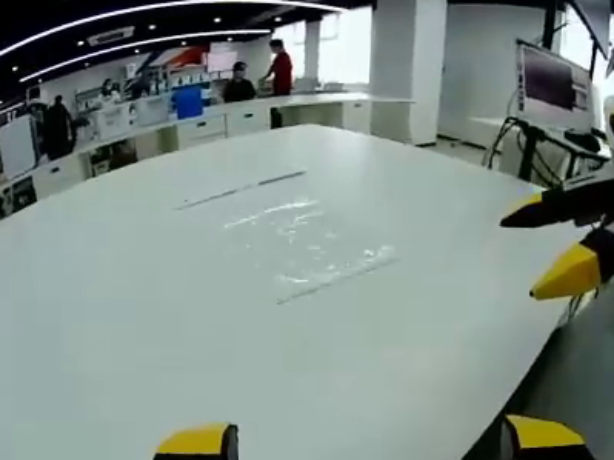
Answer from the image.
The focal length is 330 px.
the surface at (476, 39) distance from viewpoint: 3966 millimeters
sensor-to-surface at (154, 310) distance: 323 millimeters
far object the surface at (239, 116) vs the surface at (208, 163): the surface at (239, 116)
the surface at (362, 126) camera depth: 3401 millimeters
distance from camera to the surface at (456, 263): 369 millimeters
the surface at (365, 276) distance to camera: 357 millimeters
